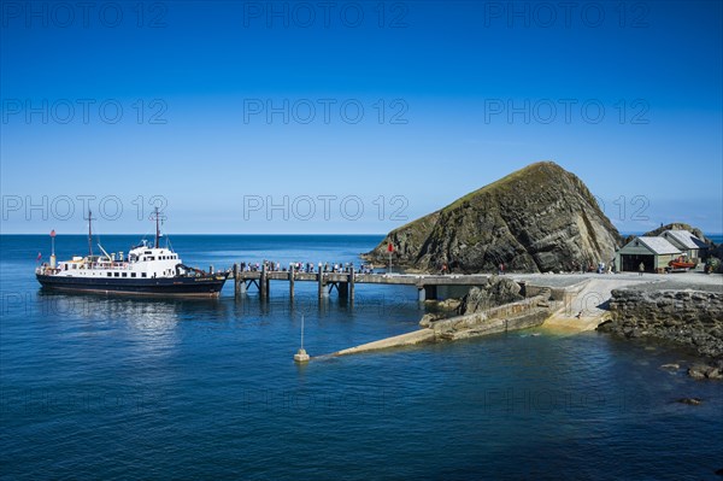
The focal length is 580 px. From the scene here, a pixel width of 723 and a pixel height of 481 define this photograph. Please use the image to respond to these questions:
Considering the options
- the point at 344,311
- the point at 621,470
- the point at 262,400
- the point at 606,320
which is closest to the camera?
the point at 621,470

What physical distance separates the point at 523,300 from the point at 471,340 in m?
8.86

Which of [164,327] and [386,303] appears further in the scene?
[386,303]

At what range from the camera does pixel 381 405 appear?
105ft

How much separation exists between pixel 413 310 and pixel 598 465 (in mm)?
42452

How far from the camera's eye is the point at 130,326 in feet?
196

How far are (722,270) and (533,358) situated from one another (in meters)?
36.1

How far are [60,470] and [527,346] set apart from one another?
108 ft

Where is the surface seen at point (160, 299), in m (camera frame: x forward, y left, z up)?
(78.94, 27.15, -7.99)

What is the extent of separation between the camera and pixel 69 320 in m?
62.7

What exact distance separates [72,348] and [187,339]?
9.20 metres

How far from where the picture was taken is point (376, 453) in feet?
85.4

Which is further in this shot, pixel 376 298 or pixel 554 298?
pixel 376 298

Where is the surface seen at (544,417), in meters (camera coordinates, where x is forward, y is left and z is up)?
(30.06, -9.41, -9.13)

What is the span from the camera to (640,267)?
6781 centimetres

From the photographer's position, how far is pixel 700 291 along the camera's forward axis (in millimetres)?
48281

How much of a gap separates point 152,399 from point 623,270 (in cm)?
5719

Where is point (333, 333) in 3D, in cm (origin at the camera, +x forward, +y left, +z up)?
(5291, 257, -842)

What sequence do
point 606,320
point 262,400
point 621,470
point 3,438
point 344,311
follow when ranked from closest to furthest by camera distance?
point 621,470 → point 3,438 → point 262,400 → point 606,320 → point 344,311

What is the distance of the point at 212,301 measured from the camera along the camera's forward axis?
7638cm

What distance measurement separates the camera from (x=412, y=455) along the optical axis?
2580 cm

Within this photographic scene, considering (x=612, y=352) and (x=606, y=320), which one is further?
(x=606, y=320)

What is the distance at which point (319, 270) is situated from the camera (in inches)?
2948
